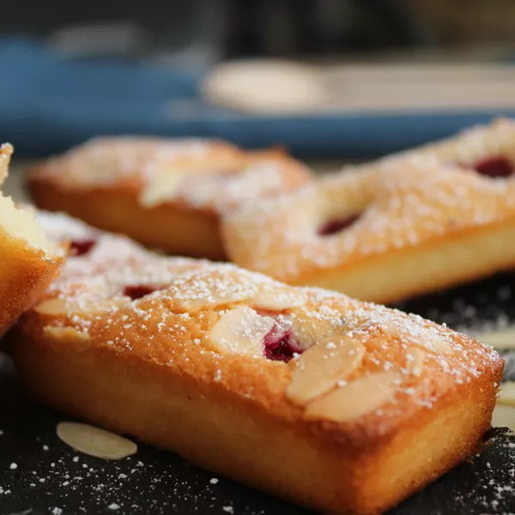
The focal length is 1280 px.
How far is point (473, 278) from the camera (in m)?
0.280
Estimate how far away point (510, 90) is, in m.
0.422
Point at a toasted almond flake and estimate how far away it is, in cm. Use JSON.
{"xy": [354, 397], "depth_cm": 19.4}
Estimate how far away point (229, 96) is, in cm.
42.9
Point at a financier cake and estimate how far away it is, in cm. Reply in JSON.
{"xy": [162, 188], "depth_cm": 32.1}
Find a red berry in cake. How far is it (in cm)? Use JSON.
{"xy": [336, 225], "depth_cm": 28.0}
